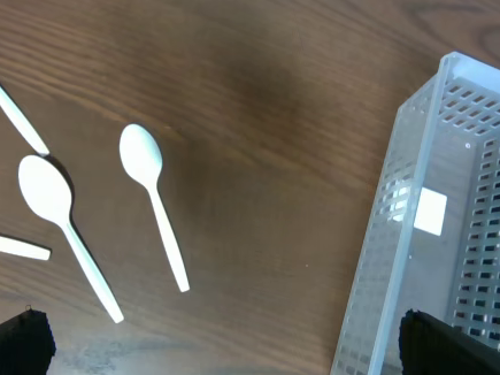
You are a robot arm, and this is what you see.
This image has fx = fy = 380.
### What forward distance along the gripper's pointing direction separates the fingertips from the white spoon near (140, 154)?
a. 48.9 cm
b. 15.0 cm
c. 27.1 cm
c. 27.1 cm

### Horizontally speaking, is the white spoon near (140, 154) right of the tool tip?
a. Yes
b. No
b. No

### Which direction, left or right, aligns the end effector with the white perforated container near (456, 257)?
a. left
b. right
b. right

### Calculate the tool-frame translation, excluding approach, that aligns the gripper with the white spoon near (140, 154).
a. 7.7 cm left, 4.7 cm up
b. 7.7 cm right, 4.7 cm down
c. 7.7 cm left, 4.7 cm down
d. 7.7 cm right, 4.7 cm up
c. 7.7 cm left, 4.7 cm down

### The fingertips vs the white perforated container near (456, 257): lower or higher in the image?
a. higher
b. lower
b. lower

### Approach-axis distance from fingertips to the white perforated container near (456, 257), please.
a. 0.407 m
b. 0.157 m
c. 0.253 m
c. 0.253 m

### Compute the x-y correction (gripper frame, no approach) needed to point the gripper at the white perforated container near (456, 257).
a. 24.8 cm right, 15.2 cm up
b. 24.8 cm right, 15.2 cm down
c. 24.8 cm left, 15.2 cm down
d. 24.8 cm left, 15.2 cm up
b. 24.8 cm right, 15.2 cm down

